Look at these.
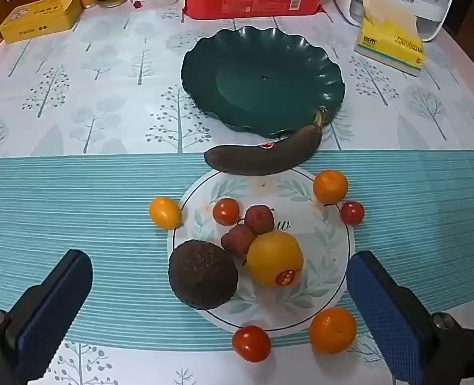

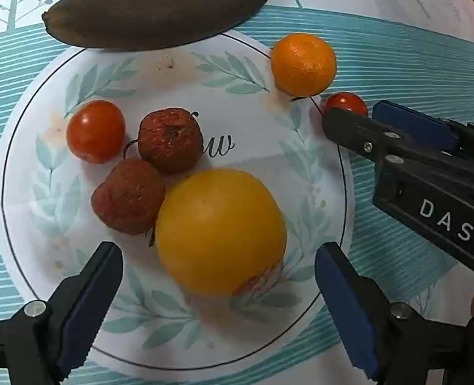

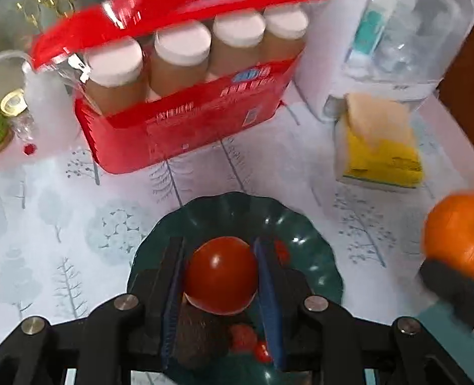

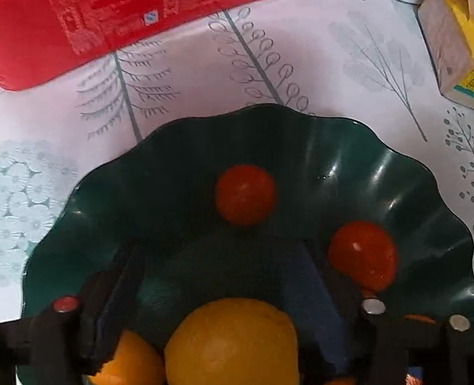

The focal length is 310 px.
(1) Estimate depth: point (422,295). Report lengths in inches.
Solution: 5.6 inches
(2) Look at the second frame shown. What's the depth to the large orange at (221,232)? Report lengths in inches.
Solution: 4.2 inches
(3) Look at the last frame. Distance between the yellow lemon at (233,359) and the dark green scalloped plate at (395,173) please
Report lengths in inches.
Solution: 4.8 inches
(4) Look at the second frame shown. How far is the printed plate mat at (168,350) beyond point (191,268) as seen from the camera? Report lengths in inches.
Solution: 1.0 inches
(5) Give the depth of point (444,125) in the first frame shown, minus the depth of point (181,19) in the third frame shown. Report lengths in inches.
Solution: 7.4 inches
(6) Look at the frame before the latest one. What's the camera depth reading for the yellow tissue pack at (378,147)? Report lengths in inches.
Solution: 15.4 inches
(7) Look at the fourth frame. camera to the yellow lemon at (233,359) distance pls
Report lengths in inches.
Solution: 3.5 inches
